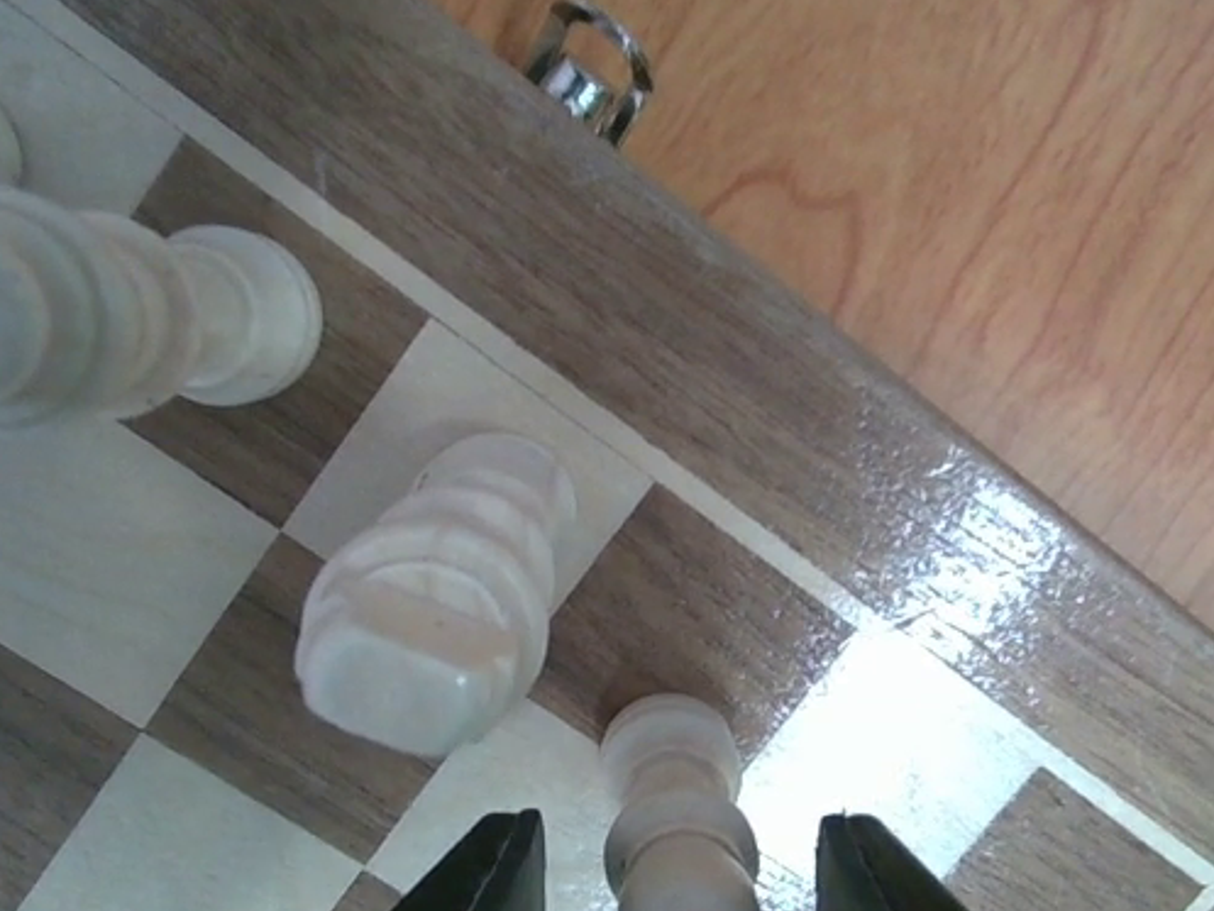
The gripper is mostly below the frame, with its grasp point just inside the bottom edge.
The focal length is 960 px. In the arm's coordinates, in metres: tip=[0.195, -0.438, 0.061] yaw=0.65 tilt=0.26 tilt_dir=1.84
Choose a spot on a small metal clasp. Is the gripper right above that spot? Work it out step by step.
Small metal clasp: at (553, 72)
Spot straight below the gripper: (684, 871)
Error right in the image ≈ -0.012 m
Error up in the image ≈ 0.082 m
Image right, in the arm's axes = (cos(yaw), sin(yaw)) = (cos(0.65), sin(0.65)) = (0.796, 0.605)
Image up, in the arm's axes = (-sin(yaw), cos(yaw)) = (-0.605, 0.796)
Move = error right · image right + error up · image up = -0.012 · (0.796, 0.605) + 0.082 · (-0.605, 0.796) = (-0.059, 0.058) m
Goal = tip + move = (0.195, -0.438) + (-0.059, 0.058) = (0.136, -0.380) m
Distance to move = √((-0.059)² + 0.058²) = 0.083 m
Lined up (within 0.02 m)? 0.083 ≥ 0.02, so no
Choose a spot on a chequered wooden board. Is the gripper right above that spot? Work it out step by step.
Chequered wooden board: at (152, 851)
Spot straight below the gripper: (684, 871)
Error right in the image ≈ -0.062 m
Error up in the image ≈ -0.008 m, ignoring height (the point only appears above the landing spot because of the viewpoint)
Image right, in the arm's axes = (cos(yaw), sin(yaw)) = (cos(0.65), sin(0.65)) = (0.796, 0.605)
Image up, in the arm's axes = (-sin(yaw), cos(yaw)) = (-0.605, 0.796)
Move = error right · image right + error up · image up = -0.062 · (0.796, 0.605) + (-0.008) · (-0.605, 0.796) = (-0.045, -0.044) m
Goal = tip + move = (0.195, -0.438) + (-0.045, -0.044) = (0.150, -0.482) m
Distance to move = √((-0.045)² + (-0.044)²) = 0.063 m
Lined up (within 0.02 m)? 0.063 ≥ 0.02, so no
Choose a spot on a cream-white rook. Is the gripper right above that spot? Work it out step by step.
Cream-white rook: at (47, 313)
Spot straight below the gripper: (684, 871)
Error right in the image ≈ -0.041 m
Error up in the image ≈ 0.054 m
Image right, in the arm's axes = (cos(yaw), sin(yaw)) = (cos(0.65), sin(0.65)) = (0.796, 0.605)
Image up, in the arm's axes = (-sin(yaw), cos(yaw)) = (-0.605, 0.796)
Move = error right · image right + error up · image up = -0.041 · (0.796, 0.605) + 0.054 · (-0.605, 0.796) = (-0.065, 0.018) m
Goal = tip + move = (0.195, -0.438) + (-0.065, 0.018) = (0.130, -0.420) m
Distance to move = √((-0.065)² + 0.018²) = 0.067 m
Lined up (within 0.02 m)? 0.067 ≥ 0.02, so no
